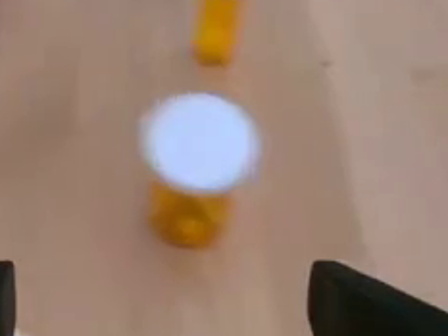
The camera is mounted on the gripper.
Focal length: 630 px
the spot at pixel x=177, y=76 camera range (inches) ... 13.8
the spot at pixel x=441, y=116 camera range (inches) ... 14.0
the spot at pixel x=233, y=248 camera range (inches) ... 11.9
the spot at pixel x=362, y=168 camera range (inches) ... 13.2
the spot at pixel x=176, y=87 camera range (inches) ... 13.7
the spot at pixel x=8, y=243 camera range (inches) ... 11.3
